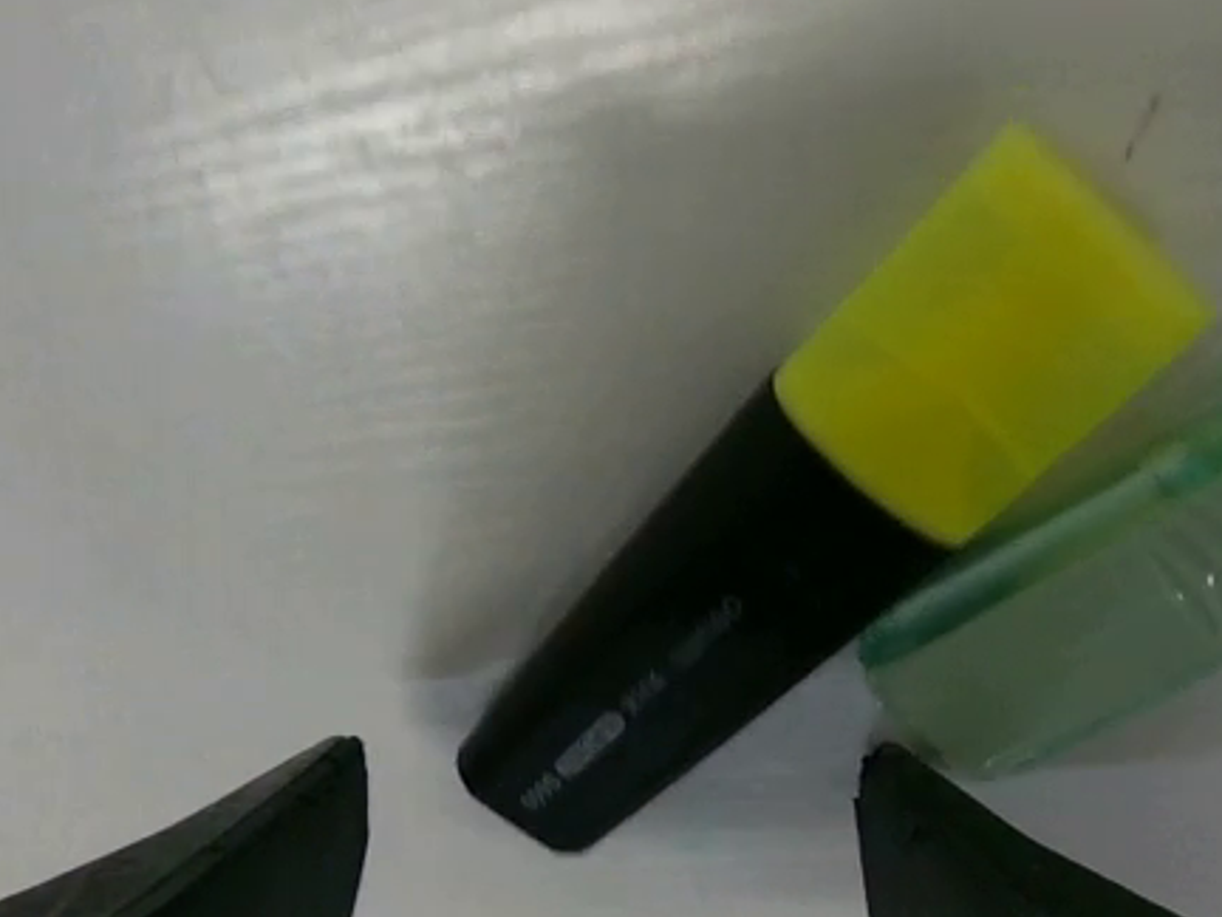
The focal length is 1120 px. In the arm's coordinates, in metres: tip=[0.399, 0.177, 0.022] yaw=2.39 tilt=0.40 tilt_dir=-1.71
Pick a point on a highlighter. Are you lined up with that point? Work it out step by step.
Highlighter: at (1019, 309)
Where the gripper would land: (609, 768)
Gap right in the picture ≈ 0.042 m
Gap up in the picture ≈ 0.067 m
Picture right, in the arm's axes = (cos(yaw), sin(yaw)) = (cos(2.39), sin(2.39)) = (-0.731, 0.683)
Picture up, in the arm's axes = (-sin(yaw), cos(yaw)) = (-0.683, -0.731)
Move = gap right × picture right + gap up × picture up = 0.042 × (-0.731, 0.683) + 0.067 × (-0.683, -0.731) = (-0.076, -0.020) m
New position = tip + move = (0.399, 0.177) + (-0.076, -0.020) = (0.323, 0.157) m
Length of the move = √((-0.076)² + (-0.020)²) = 0.079 m
Lined up (within 0.02 m)? 0.079 ≥ 0.02, so no
